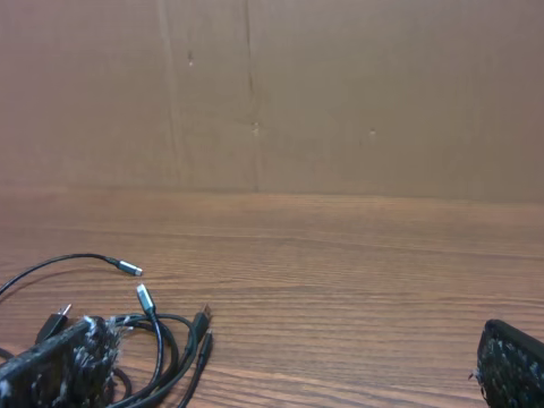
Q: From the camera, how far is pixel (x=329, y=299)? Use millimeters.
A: 387 mm, roughly.
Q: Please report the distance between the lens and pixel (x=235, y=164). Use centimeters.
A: Looks like 65.5 cm.
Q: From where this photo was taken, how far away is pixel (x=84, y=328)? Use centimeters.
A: Somewhere near 8.6 cm.
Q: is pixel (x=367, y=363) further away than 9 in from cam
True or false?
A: true
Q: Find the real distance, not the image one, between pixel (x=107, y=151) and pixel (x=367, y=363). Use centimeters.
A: Around 59.6 cm.
